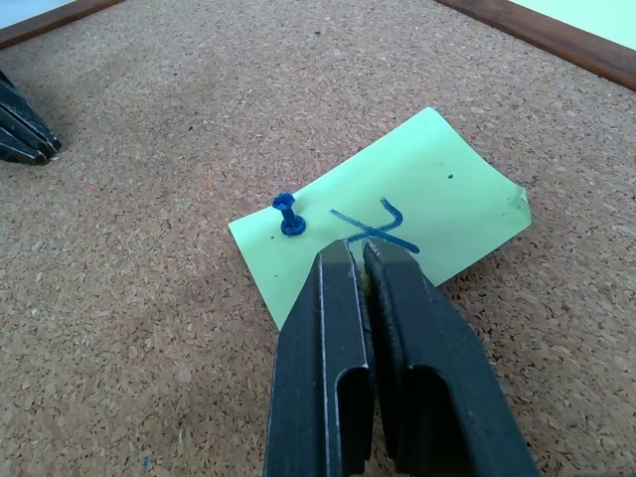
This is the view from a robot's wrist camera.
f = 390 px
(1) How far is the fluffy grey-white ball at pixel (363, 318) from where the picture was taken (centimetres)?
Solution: not in this picture
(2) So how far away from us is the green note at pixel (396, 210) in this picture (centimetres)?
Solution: 11.6 centimetres
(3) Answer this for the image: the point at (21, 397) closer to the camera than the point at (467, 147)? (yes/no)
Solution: yes
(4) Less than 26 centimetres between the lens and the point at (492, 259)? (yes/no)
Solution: yes
